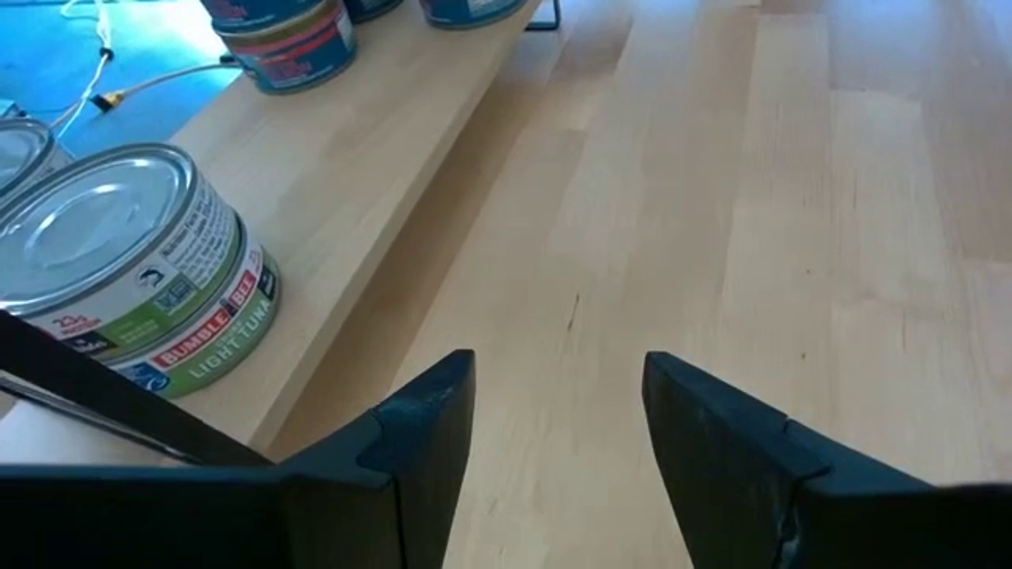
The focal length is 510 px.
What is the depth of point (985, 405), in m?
0.19
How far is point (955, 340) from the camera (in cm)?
20.2
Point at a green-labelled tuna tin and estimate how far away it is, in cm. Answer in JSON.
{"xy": [120, 242], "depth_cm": 16.3}
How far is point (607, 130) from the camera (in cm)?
32.6
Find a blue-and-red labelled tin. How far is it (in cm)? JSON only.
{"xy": [290, 56], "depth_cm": 31.7}
